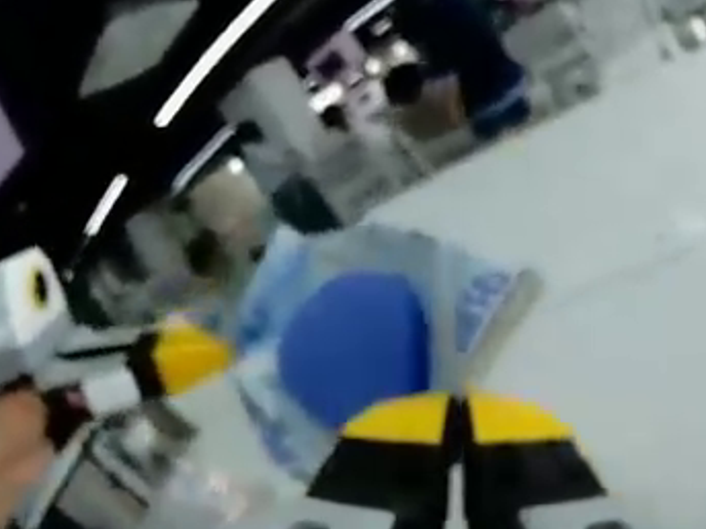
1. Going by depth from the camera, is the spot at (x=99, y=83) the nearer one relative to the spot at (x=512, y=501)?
no
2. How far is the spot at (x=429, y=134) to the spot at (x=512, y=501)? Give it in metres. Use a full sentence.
The straight-line distance between the spot at (x=429, y=134) and the spot at (x=512, y=501) is 2.44 metres.
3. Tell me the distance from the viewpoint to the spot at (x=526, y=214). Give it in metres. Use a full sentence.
In camera coordinates, the spot at (x=526, y=214) has a depth of 0.56 metres.
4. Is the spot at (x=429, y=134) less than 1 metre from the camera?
no
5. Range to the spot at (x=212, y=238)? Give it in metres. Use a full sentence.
The camera is separated from the spot at (x=212, y=238) by 5.05 metres.
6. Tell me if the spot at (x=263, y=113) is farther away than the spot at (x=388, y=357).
yes
